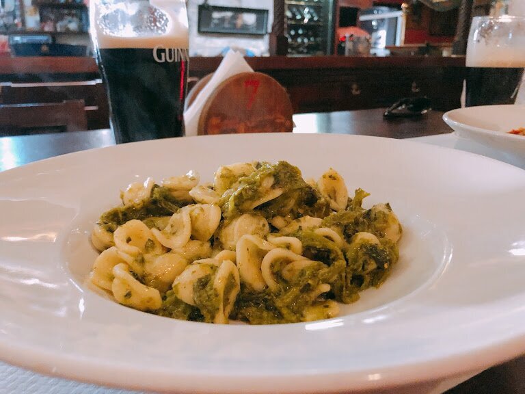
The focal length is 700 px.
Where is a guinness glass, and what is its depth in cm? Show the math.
Pixel: (495, 59)
Endpoints: (487, 104), (502, 16)
Size in pixels = sqrt((502 - 487)^2 + (104 - 16)^2) = 89 px
Physical size: about 12.6 cm
Distance from the camera = focal length * physical size / size in pixels = 700 * 12.6 / 89 = 99.1 cm
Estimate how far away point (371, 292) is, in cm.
59.2
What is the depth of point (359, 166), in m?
0.724
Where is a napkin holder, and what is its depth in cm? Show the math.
Pixel: (243, 105)
Endpoints: (186, 104), (291, 105)
Size in pixels = sqrt((291 - 186)^2 + (105 - 104)^2) = 105 px
Physical size: about 13.6 cm
Distance from the camera = focal length * physical size / size in pixels = 700 * 13.6 / 105 = 90.7 cm
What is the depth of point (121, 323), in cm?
49.8
